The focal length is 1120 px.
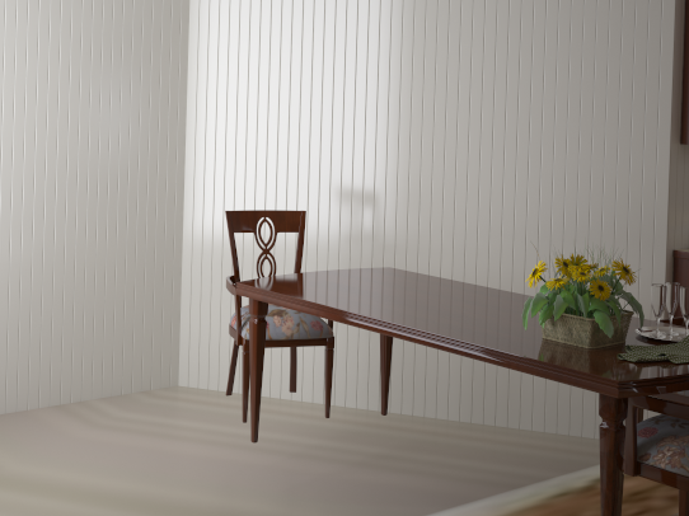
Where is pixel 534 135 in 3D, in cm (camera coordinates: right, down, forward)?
(82, -53, 488)

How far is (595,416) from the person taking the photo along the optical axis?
497 cm

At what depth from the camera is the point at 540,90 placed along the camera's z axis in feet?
15.9

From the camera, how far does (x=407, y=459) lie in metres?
4.59

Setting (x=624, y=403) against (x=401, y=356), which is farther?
(x=401, y=356)

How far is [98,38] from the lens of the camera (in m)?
4.96

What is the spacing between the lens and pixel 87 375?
5.18m

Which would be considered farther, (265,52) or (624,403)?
(265,52)

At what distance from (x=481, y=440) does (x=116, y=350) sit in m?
1.70

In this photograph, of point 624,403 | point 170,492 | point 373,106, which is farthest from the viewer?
point 373,106

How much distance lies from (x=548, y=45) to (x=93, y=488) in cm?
258

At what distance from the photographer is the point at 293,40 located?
5.13 m

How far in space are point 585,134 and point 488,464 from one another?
1.43 meters

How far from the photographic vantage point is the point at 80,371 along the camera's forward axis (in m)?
5.15

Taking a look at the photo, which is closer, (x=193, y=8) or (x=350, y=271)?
(x=350, y=271)

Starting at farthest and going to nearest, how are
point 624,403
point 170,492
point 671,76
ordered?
point 671,76 > point 170,492 > point 624,403

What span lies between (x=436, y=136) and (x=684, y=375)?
91.0 inches

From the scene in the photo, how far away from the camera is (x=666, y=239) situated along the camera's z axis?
4.78m

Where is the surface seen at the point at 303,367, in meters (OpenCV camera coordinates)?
(-0.19, 0.50, 5.32)

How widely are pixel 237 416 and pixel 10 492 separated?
1257 mm

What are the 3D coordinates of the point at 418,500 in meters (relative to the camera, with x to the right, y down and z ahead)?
(0.26, 0.85, 4.15)

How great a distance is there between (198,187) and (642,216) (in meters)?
2.03

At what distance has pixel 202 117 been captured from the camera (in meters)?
5.31
